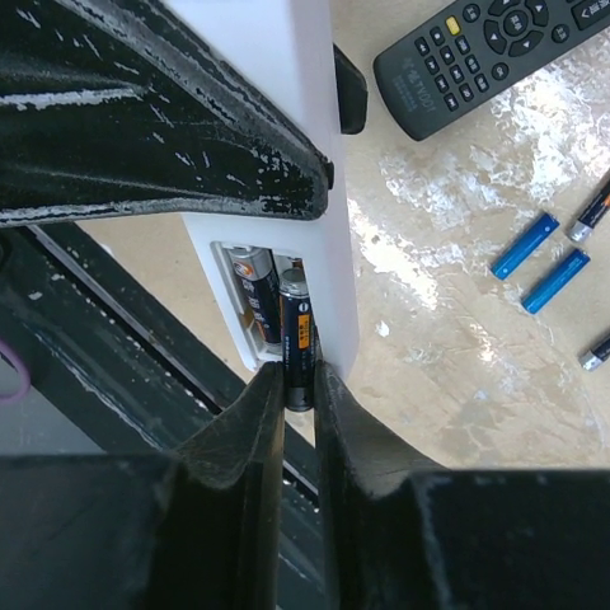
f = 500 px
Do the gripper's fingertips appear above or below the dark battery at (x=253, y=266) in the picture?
Below.
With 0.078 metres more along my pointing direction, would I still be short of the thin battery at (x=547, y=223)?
Yep.
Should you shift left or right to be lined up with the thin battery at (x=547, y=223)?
Right.
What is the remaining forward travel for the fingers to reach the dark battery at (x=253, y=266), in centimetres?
About 0.7 centimetres.
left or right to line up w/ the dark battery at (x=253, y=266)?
Left.
